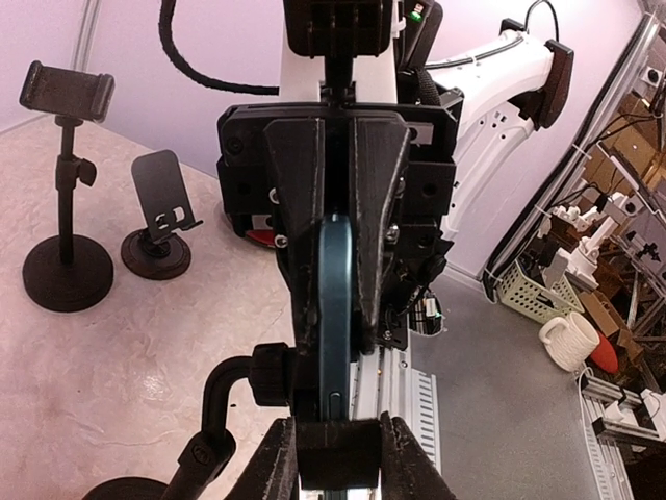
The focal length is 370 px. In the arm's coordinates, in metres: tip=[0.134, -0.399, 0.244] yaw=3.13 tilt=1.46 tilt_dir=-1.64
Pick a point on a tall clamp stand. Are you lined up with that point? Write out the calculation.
Tall clamp stand: at (68, 270)
Spot straight below the gripper: (338, 432)
Offset right in the picture ≈ -0.227 m
Offset up in the picture ≈ 0.216 m
Picture right, in the arm's axes = (cos(yaw), sin(yaw)) = (cos(3.13), sin(3.13)) = (-1.000, 0.012)
Picture up, in the arm's axes = (-sin(yaw), cos(yaw)) = (-0.012, -1.000)
Move = offset right · picture right + offset up · picture up = -0.227 · (-1.000, 0.012) + 0.216 · (-0.012, -1.000) = (0.224, -0.219) m
Target = tip + move = (0.134, -0.399) + (0.224, -0.219) = (0.358, -0.618) m
Distance to move = √(0.224² + (-0.219)²) = 0.313 m
Lined up (within 0.02 m)? 0.313 ≥ 0.02, so no
